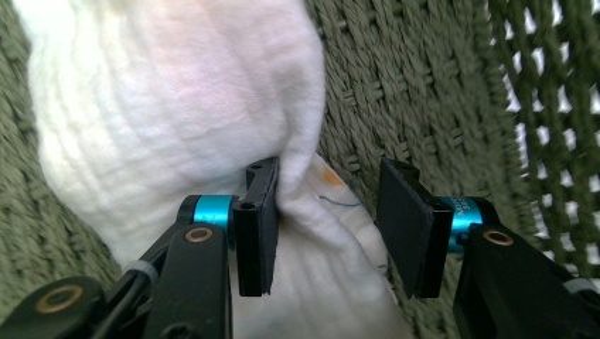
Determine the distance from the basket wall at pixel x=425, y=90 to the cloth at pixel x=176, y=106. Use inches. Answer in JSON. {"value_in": 3.3}
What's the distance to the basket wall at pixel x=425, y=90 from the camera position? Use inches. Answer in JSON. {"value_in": 4.3}
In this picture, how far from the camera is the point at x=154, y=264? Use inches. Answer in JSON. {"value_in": 2.6}
